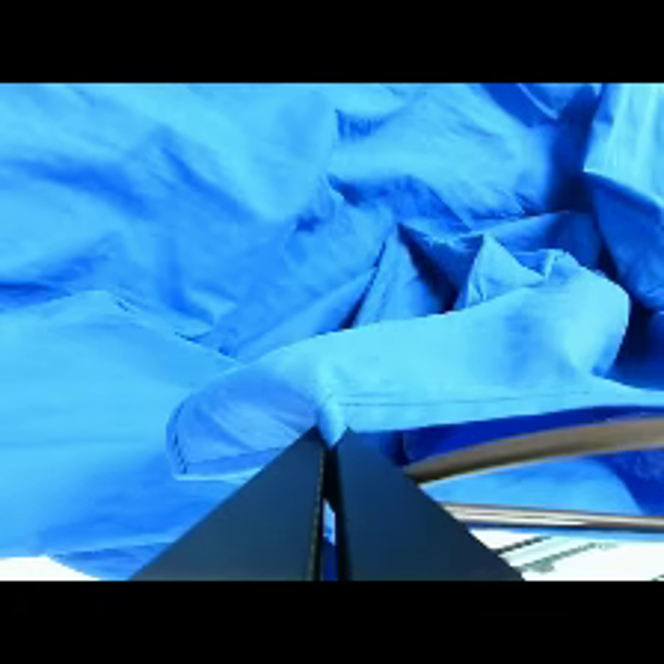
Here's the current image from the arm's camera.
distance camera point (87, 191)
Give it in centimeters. 32.0 cm
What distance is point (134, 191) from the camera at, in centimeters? 33.0 cm
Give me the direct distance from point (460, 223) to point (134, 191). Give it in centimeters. 20.3 cm
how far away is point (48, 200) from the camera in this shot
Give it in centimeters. 31.2 cm
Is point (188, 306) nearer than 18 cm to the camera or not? no
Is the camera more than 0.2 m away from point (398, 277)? yes
